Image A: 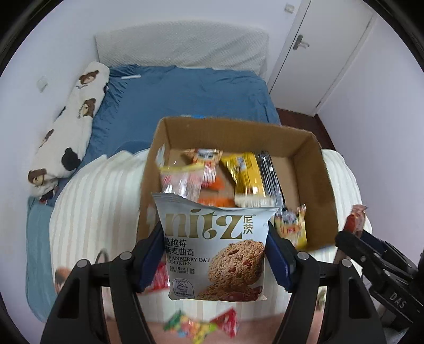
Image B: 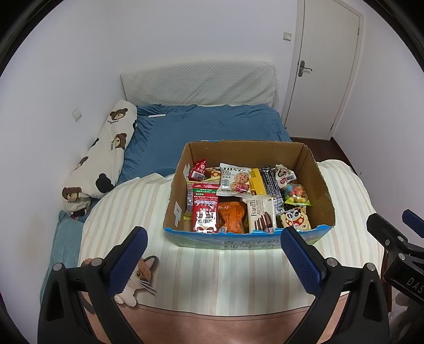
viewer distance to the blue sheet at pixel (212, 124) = 1196 mm
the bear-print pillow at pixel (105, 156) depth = 896 mm
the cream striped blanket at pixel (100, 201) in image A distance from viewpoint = 287 mm
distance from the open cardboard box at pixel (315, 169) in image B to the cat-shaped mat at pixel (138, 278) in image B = 466 mm
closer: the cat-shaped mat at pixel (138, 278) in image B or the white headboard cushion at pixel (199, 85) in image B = the cat-shaped mat
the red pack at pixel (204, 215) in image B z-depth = 333 mm
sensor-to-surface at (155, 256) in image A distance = 85 mm
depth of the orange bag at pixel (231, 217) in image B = 340 mm
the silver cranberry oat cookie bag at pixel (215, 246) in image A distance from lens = 92 mm
